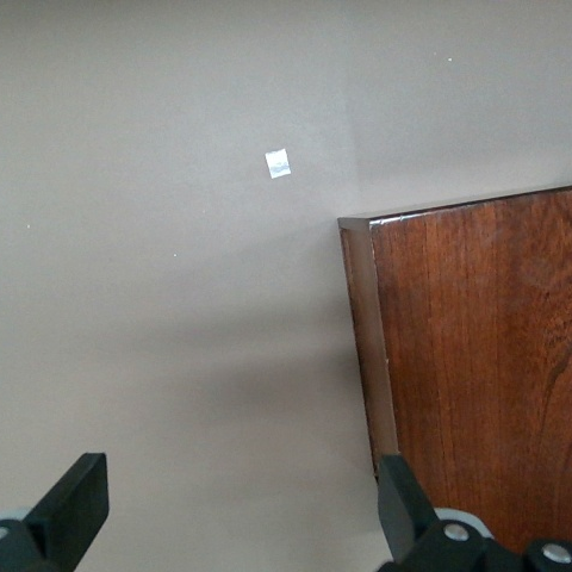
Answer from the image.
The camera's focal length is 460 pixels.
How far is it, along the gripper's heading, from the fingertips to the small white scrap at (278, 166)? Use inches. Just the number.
15
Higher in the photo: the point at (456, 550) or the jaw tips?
the jaw tips
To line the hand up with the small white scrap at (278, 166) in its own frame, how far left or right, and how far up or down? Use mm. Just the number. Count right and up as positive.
[+16, +174]
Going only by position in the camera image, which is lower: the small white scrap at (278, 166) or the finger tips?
the finger tips
